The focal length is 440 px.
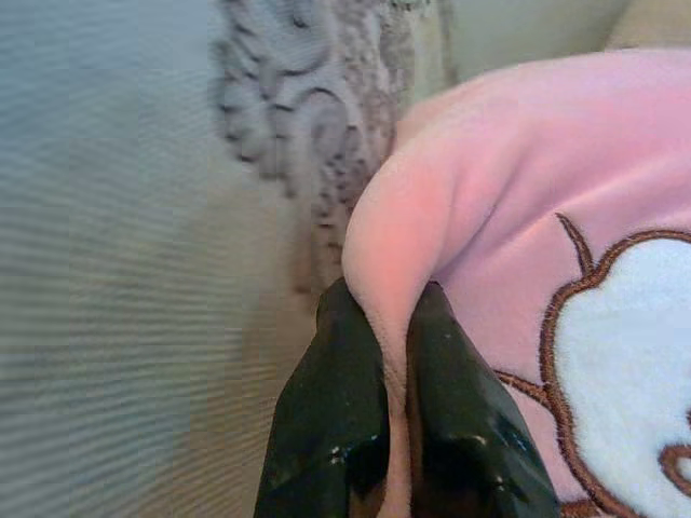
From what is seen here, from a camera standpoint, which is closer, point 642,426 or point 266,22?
point 642,426

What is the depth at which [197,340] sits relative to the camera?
8.7cm

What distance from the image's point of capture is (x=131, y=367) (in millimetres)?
77

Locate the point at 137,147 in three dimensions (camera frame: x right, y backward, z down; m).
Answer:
(-0.037, -0.077, -0.020)

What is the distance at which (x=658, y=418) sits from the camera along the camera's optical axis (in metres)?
0.084

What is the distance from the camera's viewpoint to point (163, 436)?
8.2 centimetres

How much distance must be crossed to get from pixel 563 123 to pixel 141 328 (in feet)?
0.338

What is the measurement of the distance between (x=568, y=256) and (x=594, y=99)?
42 mm

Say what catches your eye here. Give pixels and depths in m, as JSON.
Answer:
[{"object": "pink fleece blanket", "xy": [506, 205], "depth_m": 0.101}, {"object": "grey-lilac knitted throw", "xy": [312, 120], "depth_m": 0.127}]

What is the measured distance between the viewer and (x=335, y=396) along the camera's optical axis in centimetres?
6.4

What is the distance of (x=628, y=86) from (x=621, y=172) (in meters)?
0.024

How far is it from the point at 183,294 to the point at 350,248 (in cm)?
3.3

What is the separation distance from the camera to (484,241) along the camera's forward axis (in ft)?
0.330

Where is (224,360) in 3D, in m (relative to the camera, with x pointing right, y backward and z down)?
(-0.026, -0.091, 0.021)

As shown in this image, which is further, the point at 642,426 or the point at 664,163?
the point at 664,163

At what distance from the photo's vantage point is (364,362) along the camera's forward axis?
0.221 feet

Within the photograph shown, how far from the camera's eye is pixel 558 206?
105mm
